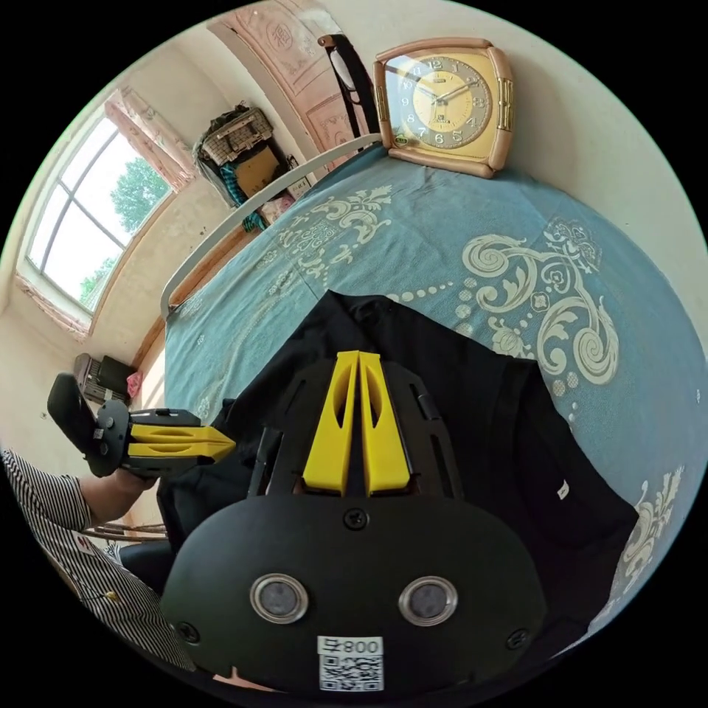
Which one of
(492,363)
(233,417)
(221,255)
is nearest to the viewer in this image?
(492,363)

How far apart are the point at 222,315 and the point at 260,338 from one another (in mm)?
180

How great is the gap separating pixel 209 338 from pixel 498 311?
1.815 ft

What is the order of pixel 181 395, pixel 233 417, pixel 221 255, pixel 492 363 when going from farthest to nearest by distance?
pixel 221 255 → pixel 181 395 → pixel 233 417 → pixel 492 363

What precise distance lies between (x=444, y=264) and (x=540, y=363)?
0.18 metres

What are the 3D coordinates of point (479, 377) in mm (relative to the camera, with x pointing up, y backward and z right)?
(-18, -190, 130)

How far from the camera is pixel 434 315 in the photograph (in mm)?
242

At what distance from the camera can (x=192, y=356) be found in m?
0.42

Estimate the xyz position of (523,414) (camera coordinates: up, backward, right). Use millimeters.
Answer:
(-54, -161, 169)

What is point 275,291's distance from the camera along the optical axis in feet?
1.26

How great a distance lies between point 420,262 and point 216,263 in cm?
305.0

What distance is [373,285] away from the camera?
29.6 cm

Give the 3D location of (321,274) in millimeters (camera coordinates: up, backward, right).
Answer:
(154, -351, -58)

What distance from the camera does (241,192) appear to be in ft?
4.71

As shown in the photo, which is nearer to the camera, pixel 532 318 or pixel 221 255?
pixel 532 318

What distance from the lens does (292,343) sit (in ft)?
0.94

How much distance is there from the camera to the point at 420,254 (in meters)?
0.29

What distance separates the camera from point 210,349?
0.40 metres

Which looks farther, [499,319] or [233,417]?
[233,417]

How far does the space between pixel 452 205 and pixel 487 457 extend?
0.42 meters

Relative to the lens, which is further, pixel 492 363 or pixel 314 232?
pixel 314 232

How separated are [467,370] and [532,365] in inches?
2.75

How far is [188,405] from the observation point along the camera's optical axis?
0.36 metres
